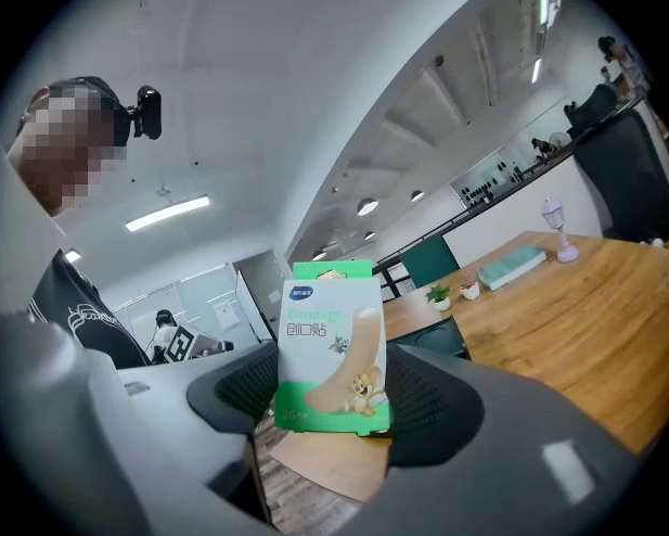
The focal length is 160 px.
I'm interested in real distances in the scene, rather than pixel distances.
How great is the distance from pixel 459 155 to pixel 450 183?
113.8 cm

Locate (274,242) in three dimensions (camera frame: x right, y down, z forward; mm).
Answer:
(-1271, -543, 3353)

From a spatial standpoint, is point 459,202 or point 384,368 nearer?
point 384,368

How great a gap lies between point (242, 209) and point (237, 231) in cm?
49.6

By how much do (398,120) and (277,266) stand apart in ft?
13.477

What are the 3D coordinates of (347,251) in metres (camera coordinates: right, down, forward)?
(0.506, -0.657, 6.341)

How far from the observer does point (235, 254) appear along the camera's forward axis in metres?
2.875

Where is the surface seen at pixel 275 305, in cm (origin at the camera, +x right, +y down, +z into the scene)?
(-123.4, 79.1, 330.3)

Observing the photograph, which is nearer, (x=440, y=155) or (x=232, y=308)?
(x=232, y=308)

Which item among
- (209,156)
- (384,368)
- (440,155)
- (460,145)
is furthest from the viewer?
(440,155)

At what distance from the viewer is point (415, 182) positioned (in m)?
5.064

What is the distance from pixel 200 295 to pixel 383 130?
486.5cm

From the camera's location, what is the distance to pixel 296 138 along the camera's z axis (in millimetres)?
1803

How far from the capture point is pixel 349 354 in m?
0.095

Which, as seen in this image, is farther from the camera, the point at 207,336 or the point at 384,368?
the point at 207,336

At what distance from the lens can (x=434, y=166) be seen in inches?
173.20

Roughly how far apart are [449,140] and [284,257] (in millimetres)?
5843

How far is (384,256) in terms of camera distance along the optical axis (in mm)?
7152

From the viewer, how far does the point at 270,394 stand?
0.077 m

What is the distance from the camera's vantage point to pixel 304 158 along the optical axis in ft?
6.096

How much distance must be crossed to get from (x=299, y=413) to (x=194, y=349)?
0.193m

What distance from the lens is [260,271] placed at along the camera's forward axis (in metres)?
3.297

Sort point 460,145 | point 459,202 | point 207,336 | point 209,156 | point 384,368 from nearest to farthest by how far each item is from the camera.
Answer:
point 384,368, point 207,336, point 209,156, point 460,145, point 459,202
